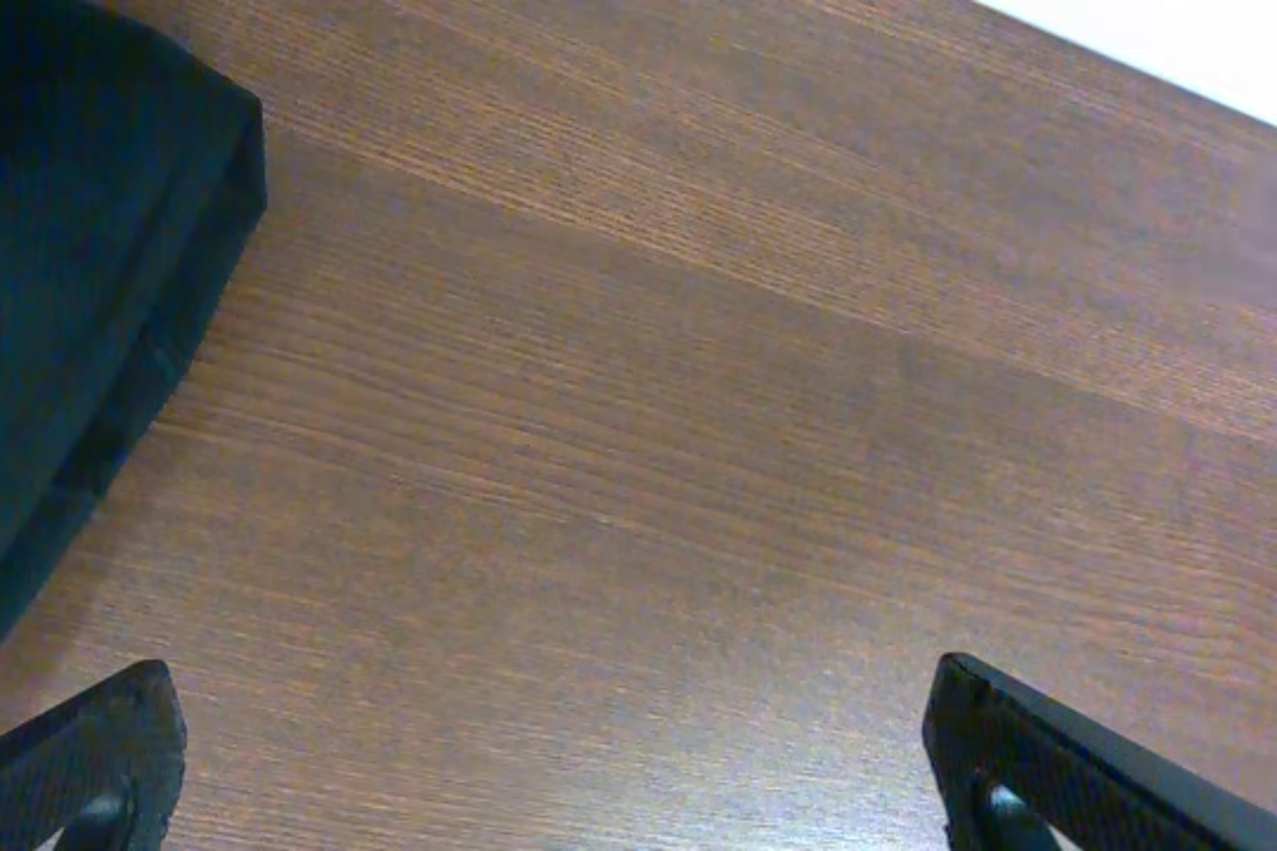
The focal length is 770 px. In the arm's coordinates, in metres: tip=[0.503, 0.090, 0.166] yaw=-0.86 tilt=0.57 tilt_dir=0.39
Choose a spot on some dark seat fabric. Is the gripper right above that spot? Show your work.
Dark seat fabric: at (34, 150)
Where the gripper would land: (455, 562)
Offset right in the image ≈ -0.111 m
Offset up in the image ≈ 0.109 m
Image right, in the arm's axes = (cos(yaw), sin(yaw)) = (cos(-0.86), sin(-0.86)) = (0.652, -0.758)
Image up, in the arm's axes = (-sin(yaw), cos(yaw)) = (0.758, 0.652)
Move = offset right × image right + offset up × image up = -0.111 × (0.652, -0.758) + 0.109 × (0.758, 0.652) = (0.010, 0.155) m
New position = tip + move = (0.503, 0.090) + (0.010, 0.155) = (0.513, 0.245) m
Length of the move = √(0.010² + 0.155²) = 0.155 m
Lined up (within 0.02 m)? 0.155 ≥ 0.02, so no
